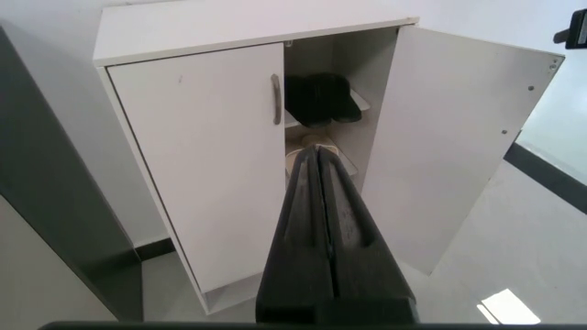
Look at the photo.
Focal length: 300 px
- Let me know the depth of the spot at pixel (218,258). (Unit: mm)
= 712
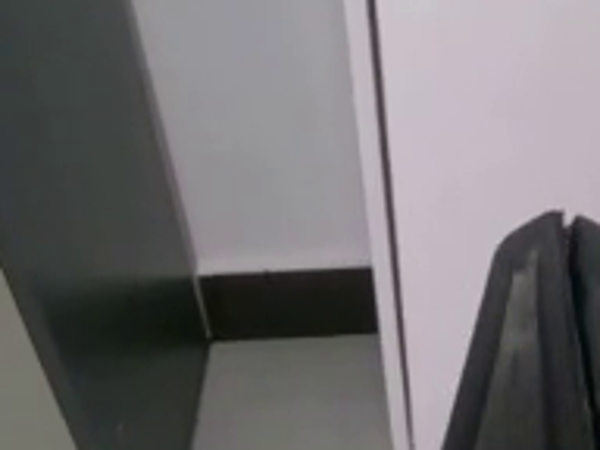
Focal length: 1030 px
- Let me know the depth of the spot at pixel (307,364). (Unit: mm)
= 863
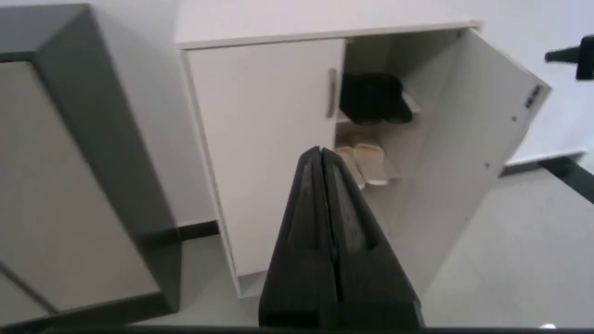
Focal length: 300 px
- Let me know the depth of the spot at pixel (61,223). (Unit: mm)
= 566
